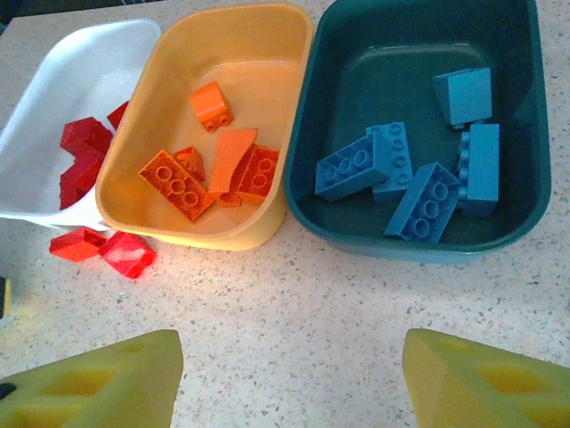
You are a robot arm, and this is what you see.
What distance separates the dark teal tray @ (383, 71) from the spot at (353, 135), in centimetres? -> around 7.7 centimetres
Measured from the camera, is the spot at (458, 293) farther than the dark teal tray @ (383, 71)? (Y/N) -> N
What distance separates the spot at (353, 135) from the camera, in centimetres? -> around 32.4 centimetres
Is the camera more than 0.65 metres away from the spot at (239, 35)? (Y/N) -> N
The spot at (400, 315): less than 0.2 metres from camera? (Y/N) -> N
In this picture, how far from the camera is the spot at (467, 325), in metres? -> around 0.241 metres
